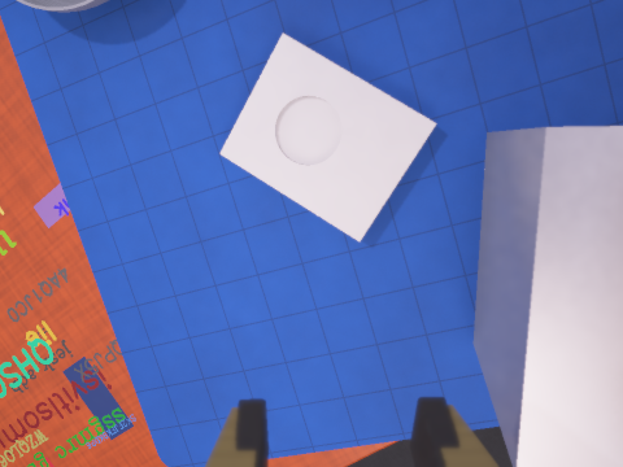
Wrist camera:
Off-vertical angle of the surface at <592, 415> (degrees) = 90
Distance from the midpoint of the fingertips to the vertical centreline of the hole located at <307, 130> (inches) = 3
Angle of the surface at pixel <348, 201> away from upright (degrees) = 90
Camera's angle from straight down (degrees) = 15
